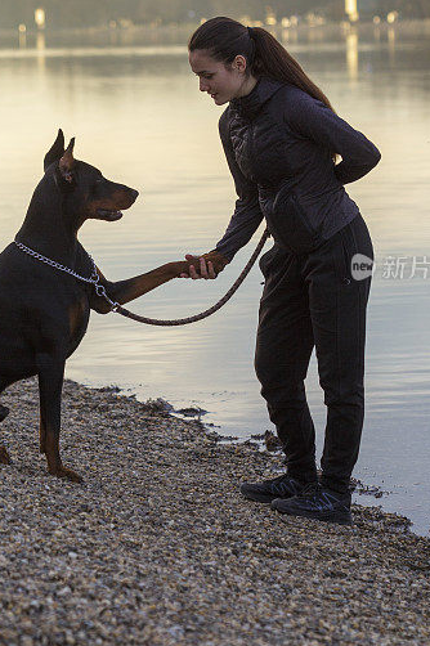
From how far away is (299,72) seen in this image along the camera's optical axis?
5837 mm

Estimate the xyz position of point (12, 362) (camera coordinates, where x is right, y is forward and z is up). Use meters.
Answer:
(-0.97, 6.23, -0.19)

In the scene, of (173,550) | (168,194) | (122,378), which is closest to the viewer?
(173,550)

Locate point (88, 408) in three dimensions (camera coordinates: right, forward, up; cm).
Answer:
(-84, 867, -57)

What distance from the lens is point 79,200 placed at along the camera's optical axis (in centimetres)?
622

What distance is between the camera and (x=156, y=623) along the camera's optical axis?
4525 millimetres

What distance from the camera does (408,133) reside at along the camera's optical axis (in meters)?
27.1

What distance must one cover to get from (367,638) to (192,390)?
15.5ft

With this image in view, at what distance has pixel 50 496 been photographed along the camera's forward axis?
6.08 m

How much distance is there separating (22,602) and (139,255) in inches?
386

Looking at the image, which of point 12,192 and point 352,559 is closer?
point 352,559

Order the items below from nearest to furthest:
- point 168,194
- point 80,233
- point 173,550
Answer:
1. point 173,550
2. point 80,233
3. point 168,194

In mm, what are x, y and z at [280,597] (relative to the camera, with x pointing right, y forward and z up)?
(254, 5146, -1072)

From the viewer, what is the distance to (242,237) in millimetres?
6367

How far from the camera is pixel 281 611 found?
4.93m

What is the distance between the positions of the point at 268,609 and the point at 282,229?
178 cm

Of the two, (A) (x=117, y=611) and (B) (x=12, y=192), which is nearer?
(A) (x=117, y=611)

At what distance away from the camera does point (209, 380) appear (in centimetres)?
968

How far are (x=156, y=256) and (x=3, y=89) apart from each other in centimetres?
3960

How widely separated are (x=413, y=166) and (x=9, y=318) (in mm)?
16337

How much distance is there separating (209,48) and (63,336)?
5.02 ft

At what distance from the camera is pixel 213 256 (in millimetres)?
6332

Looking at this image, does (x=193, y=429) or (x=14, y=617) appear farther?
(x=193, y=429)
